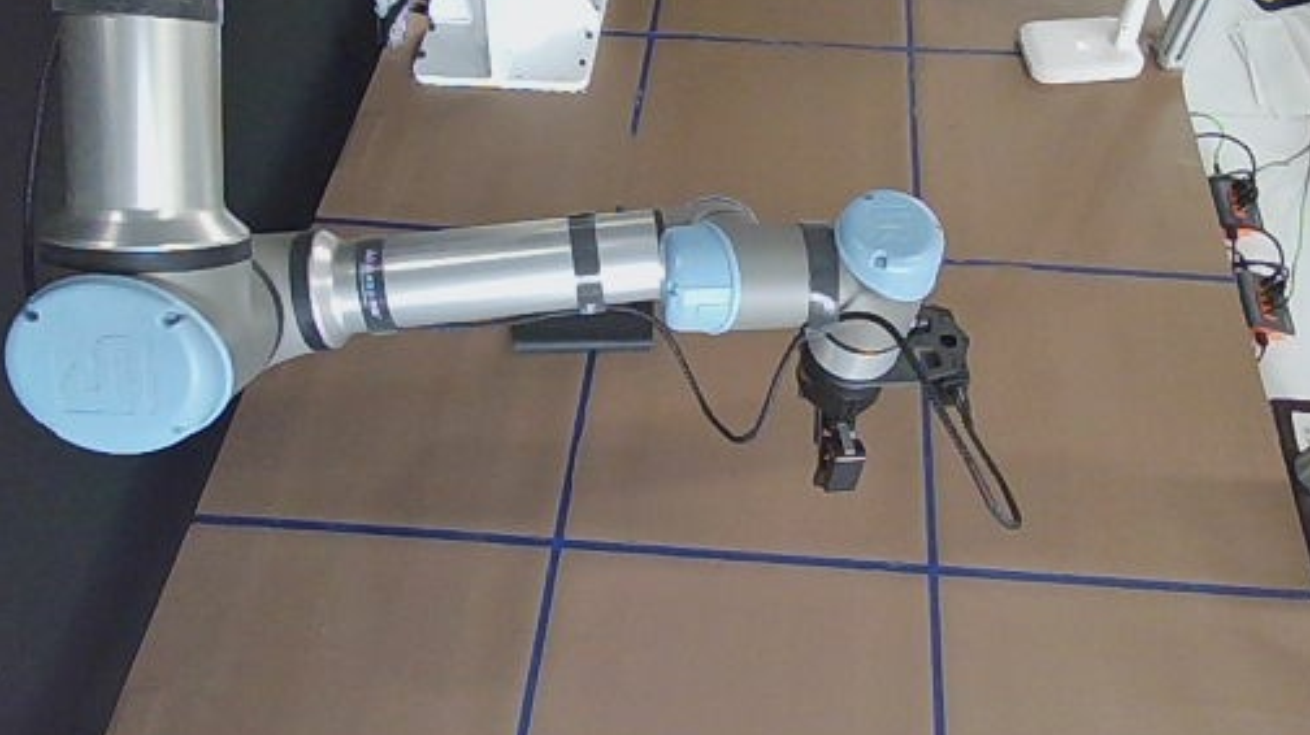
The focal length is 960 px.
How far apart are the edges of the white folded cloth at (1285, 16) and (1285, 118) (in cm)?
21.7
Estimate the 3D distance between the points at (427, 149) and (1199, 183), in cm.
106.7
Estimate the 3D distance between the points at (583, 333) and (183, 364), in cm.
59.9
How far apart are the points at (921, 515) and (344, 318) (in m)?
0.63
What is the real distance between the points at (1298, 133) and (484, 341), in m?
1.27
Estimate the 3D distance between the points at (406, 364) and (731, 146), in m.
0.52
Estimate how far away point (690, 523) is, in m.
1.03
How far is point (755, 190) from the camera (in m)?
1.30
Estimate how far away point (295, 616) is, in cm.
98.0
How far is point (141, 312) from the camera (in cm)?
55.6
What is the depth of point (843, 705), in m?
0.93
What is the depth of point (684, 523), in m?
1.03
